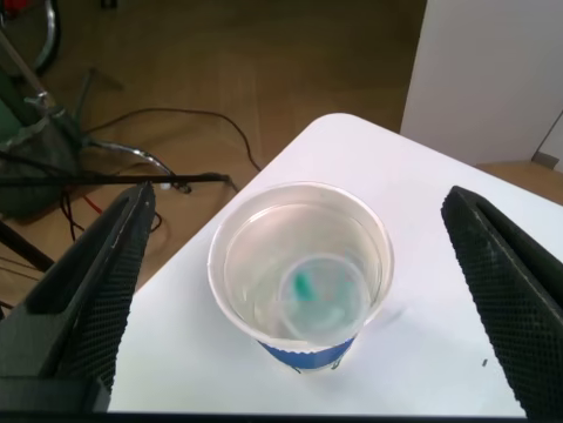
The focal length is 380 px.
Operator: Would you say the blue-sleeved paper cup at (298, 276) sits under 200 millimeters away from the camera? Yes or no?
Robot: yes
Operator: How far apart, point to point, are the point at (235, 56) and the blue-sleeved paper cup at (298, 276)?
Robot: Somewhere around 1694 millimeters.
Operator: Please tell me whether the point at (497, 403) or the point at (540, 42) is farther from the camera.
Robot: It would be the point at (540, 42).
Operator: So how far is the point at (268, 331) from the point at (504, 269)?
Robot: Estimated: 88 millimeters.
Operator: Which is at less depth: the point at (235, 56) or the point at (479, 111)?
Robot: the point at (479, 111)
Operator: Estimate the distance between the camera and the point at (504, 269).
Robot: 93 millimeters.
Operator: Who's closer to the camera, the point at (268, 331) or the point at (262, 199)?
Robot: I'd say the point at (268, 331).
